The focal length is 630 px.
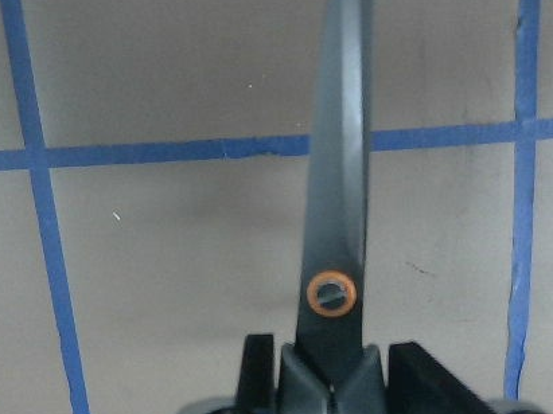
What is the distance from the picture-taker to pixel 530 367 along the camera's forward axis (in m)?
0.330

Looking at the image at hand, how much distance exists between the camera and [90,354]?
329 millimetres

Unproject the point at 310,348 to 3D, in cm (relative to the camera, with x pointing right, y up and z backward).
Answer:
(0.8, -3.2, -14.0)

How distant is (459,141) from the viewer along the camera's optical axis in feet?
0.985

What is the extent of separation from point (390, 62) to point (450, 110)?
0.037m

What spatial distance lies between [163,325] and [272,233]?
7.5 cm

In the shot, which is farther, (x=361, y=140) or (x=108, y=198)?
(x=108, y=198)

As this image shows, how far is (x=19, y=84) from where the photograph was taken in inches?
11.64

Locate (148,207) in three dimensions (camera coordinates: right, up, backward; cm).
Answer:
(-6.2, 0.0, -30.9)

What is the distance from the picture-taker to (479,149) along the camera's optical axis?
0.989 feet

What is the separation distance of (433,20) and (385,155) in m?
0.065

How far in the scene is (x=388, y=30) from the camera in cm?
28.8

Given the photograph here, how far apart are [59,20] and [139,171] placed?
7.6cm

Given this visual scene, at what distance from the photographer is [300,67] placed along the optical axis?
0.960ft

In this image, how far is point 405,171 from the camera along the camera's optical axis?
0.304 metres

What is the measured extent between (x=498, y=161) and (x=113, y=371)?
0.223m

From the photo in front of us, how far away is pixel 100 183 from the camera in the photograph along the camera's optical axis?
1.006ft

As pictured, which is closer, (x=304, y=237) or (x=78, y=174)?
(x=304, y=237)

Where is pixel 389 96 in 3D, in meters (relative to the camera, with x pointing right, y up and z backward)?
(0.053, 0.052, -0.295)

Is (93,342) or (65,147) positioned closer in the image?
(65,147)

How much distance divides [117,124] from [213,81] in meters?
0.050

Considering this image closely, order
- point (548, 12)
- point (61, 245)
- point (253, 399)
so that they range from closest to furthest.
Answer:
point (253, 399)
point (548, 12)
point (61, 245)

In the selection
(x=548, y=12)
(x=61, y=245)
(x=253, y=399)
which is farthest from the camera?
(x=61, y=245)
